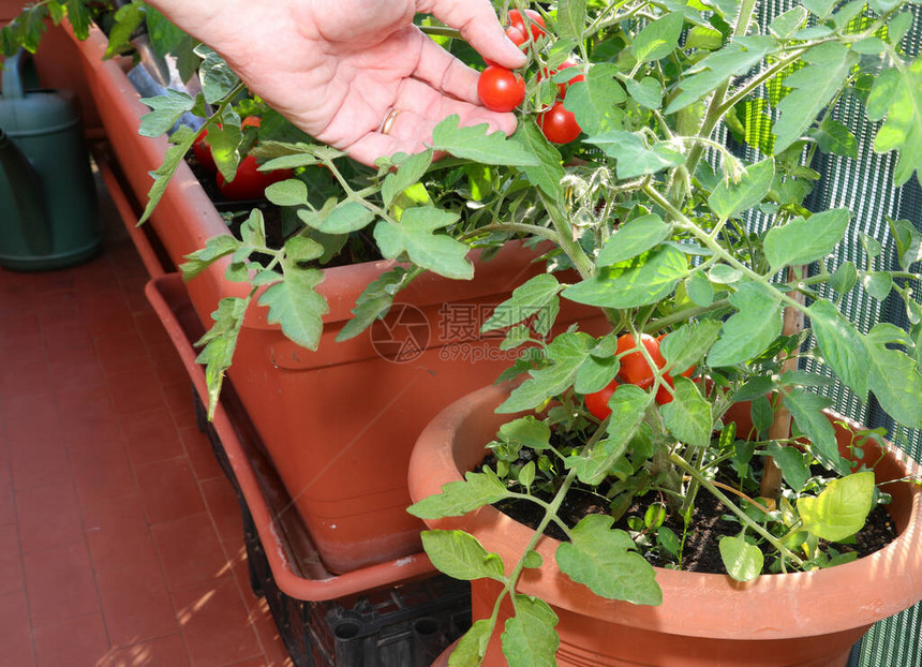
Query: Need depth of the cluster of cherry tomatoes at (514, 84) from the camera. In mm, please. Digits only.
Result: 749
